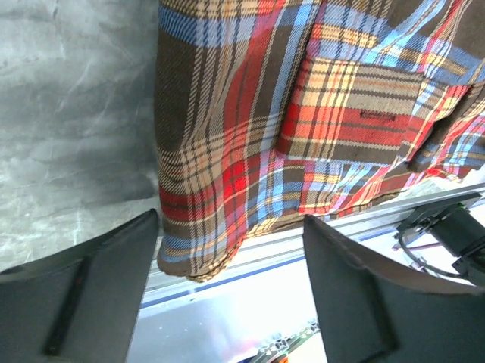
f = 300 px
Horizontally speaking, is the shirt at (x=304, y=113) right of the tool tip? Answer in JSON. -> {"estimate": true}
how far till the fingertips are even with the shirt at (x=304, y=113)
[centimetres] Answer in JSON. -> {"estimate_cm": 3.5}
